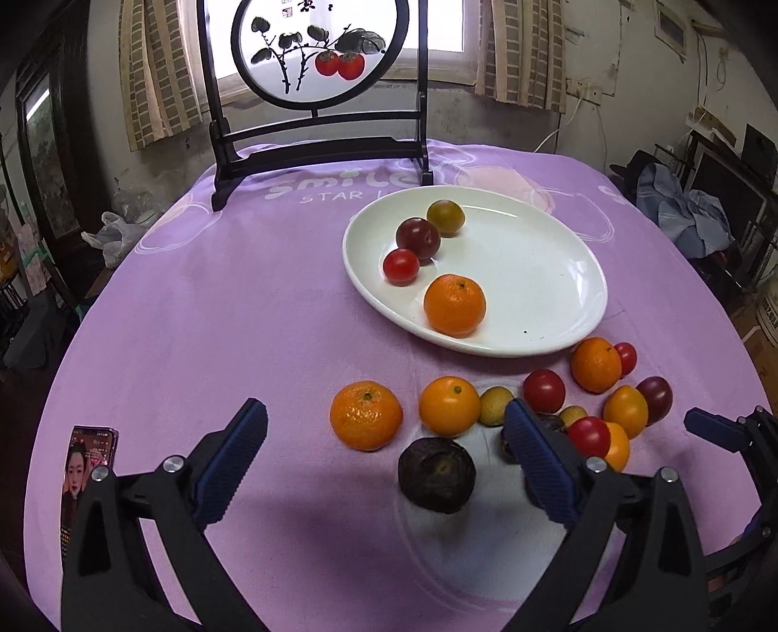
I'm curious how wide the red tomato seen at (401, 264) is. 0.031 m
Which of these two is further from the camera: the yellow-green fruit seen at (495, 398), the red tomato seen at (401, 264)? The red tomato
What is the depth value of the white plate seen at (544, 286)? 0.262 m
